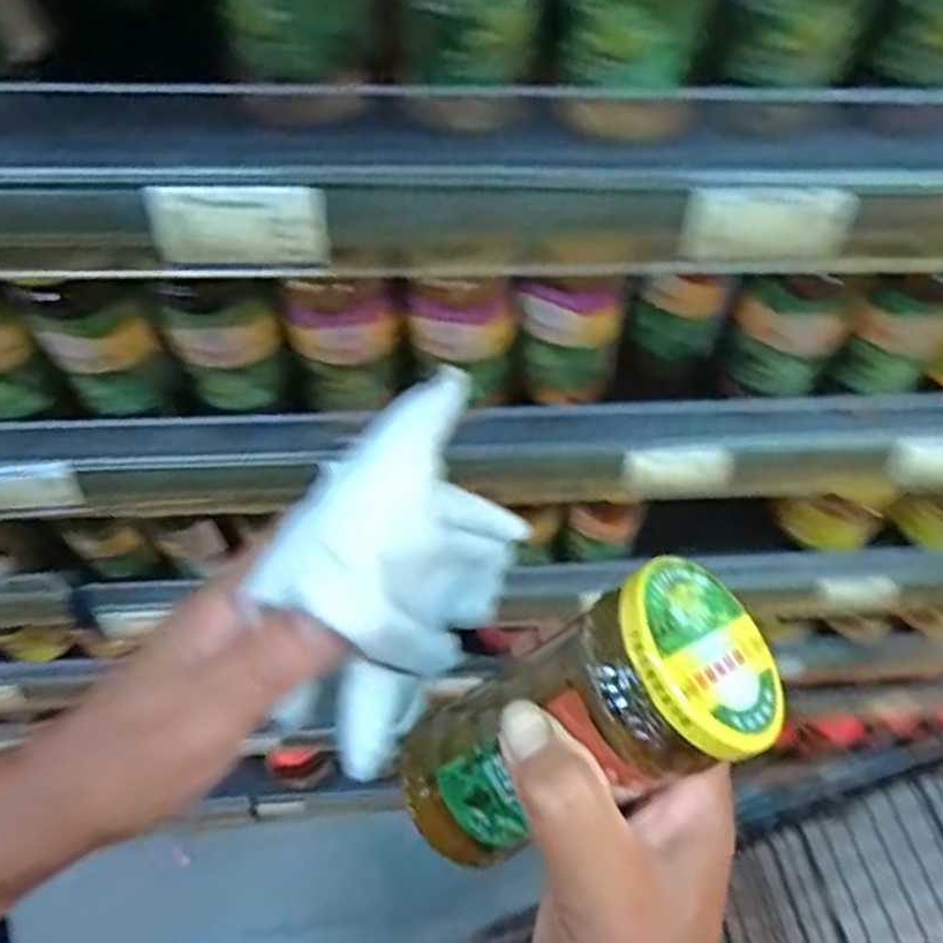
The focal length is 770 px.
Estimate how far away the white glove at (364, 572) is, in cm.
28.7
